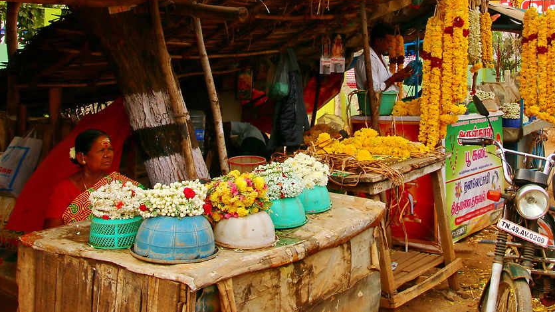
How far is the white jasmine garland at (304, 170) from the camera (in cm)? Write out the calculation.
Endpoints: (297, 153), (324, 186)
Real size ≈ 27.7 cm
Size in pixels = √((324 - 297)² + (186 - 153)²) = 43 px
Focal length ≈ 530 px
Depth = focal length × real size / size in pixels = 530 × 27.7 / 43 = 341.4 cm
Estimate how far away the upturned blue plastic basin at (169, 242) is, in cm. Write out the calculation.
Endpoints: (131, 248), (215, 245)
Real size ≈ 38.9 cm
Size in pixels = √((215 - 131)² + (248 - 245)²) = 84 px
Depth = focal length × real size / size in pixels = 530 × 38.9 / 84 = 245.4 cm
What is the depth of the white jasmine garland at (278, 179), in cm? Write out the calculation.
Endpoints: (271, 162), (292, 197)
Real size ≈ 24.3 cm
Size in pixels = √((292 - 271)² + (197 - 162)²) = 41 px
Depth = focal length × real size / size in pixels = 530 × 24.3 / 41 = 314.1 cm
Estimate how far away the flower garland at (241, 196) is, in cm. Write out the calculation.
Endpoints: (204, 204), (267, 191)
Real size ≈ 33.2 cm
Size in pixels = √((267 - 204)² + (204 - 191)²) = 64 px
Depth = focal length × real size / size in pixels = 530 × 33.2 / 64 = 274.9 cm
